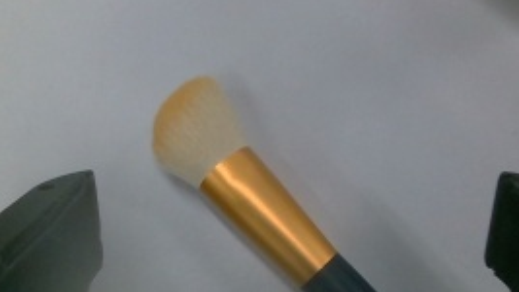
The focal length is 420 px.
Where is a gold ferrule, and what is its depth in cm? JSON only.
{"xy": [242, 185], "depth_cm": 13.7}
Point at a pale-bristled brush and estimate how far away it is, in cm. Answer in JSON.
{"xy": [205, 154], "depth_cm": 13.9}
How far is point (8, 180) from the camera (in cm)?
16.6
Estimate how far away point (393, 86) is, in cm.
15.4
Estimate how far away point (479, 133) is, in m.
0.146
